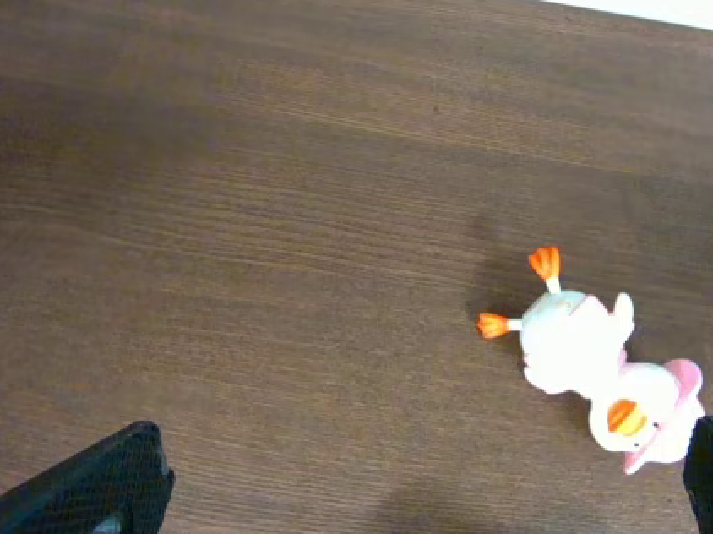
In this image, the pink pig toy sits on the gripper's right.
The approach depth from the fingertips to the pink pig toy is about 5.4 inches.
